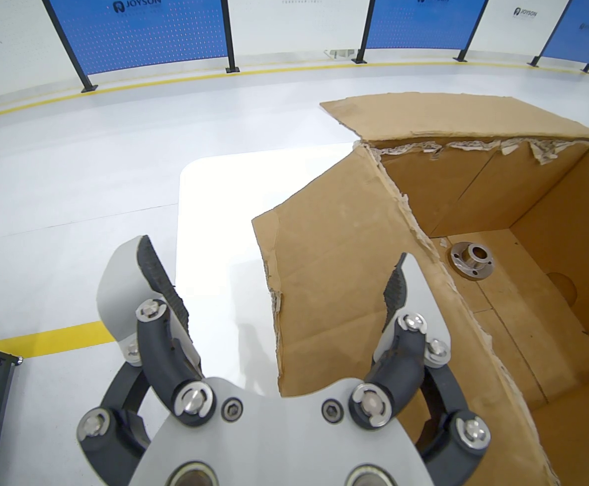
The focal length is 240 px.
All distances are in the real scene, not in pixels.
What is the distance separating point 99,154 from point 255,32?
5.822 feet

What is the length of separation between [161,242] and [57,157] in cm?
111.9

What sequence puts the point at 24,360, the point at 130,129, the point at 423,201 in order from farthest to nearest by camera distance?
the point at 130,129
the point at 24,360
the point at 423,201

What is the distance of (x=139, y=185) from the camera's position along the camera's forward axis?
1288 mm

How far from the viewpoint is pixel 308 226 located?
203 millimetres

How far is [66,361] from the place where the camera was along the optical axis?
0.771 metres

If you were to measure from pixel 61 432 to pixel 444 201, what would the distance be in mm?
1208

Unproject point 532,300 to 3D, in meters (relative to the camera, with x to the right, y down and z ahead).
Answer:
(0.309, 0.074, 0.304)

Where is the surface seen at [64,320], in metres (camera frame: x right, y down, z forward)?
(-0.915, 0.309, 0.846)

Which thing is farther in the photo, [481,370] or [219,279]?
[219,279]

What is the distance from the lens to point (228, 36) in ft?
6.772

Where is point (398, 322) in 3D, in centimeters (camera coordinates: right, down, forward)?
(3.7, 2.8, 8.6)

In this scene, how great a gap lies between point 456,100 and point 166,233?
1.176 metres

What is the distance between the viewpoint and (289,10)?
6.731 ft

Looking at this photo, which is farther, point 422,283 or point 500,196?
point 500,196

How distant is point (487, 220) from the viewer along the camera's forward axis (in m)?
0.342

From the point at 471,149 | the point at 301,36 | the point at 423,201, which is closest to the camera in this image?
the point at 471,149

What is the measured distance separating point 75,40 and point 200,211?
8.817 ft

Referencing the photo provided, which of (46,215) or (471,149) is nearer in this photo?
(471,149)

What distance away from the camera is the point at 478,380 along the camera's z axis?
0.103 m

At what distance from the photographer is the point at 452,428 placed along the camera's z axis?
0.217 feet

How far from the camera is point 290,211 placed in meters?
0.226

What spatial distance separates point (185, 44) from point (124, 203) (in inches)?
69.32
